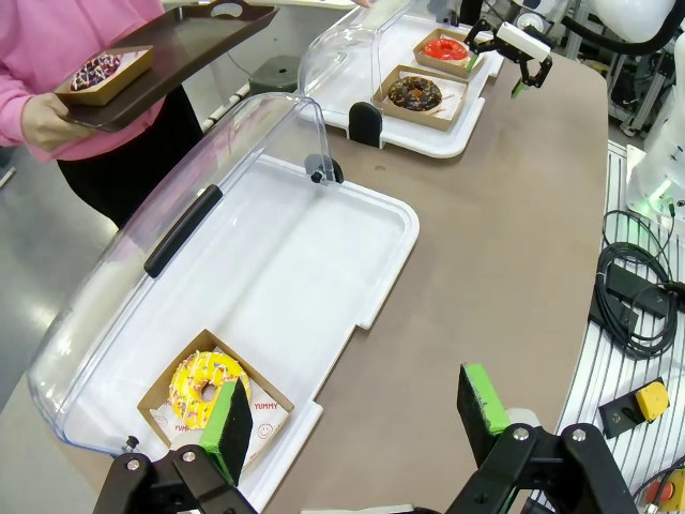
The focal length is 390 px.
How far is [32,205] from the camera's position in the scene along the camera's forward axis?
1897 mm

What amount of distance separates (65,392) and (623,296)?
2.660 ft

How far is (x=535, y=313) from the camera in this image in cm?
44.3

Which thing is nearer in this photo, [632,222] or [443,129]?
[443,129]

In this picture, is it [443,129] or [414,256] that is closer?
[414,256]

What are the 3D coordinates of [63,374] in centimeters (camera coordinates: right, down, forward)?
(-22.9, 9.3, 25.2)

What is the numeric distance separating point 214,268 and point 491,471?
0.47 metres

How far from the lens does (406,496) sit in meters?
0.35

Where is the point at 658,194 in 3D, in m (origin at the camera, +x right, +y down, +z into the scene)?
(0.694, -0.148, 0.635)

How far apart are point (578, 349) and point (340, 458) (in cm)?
31.6

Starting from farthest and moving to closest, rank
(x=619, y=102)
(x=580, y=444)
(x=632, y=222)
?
(x=619, y=102) → (x=632, y=222) → (x=580, y=444)

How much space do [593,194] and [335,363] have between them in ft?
1.59

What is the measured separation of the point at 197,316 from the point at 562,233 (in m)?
0.52

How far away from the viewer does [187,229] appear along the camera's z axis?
11.76 inches

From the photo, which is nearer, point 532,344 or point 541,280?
point 532,344

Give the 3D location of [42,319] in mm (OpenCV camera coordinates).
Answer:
(-1471, 284, 1487)

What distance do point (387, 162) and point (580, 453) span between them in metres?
0.54

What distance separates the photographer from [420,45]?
70.3cm

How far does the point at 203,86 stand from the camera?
88.99 inches

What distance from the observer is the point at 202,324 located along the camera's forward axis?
1.510 feet

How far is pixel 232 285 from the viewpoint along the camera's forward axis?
0.49 meters

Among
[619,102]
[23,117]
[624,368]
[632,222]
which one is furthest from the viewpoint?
[619,102]

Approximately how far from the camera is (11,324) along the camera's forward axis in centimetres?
148.0
